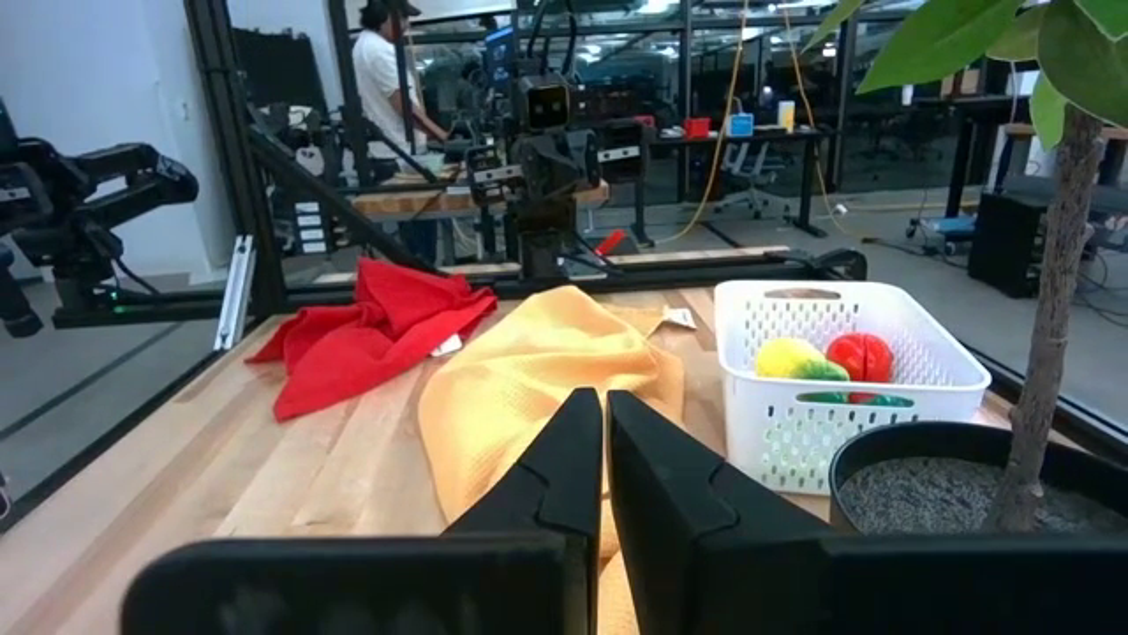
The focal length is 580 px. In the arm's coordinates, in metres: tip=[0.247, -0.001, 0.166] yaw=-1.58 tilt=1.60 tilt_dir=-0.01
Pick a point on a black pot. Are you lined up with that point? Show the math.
Black pot: at (1079, 473)
Spot straight below the gripper: below the picture
Error right in the picture ≈ 0.191 m
Error up in the picture ≈ 0.098 m
Picture right, in the arm's axes = (cos(yaw), sin(yaw)) = (cos(-1.58), sin(-1.58)) = (-0.009, -1.000)
Picture up, in the arm's axes = (-sin(yaw), cos(yaw)) = (1.000, -0.009)
Move = error right * picture right + error up * picture up = 0.191 * (-0.009, -1.000) + 0.098 * (1.000, -0.009) = (0.096, -0.192) m
Goal = tip + move = (0.247, -0.001) + (0.096, -0.192) = (0.343, -0.193) m
Length of the move = sqrt(0.096^2 + (-0.192)^2) = 0.215 m
Lined up (within 0.02 m)? 0.215 >= 0.02, so no
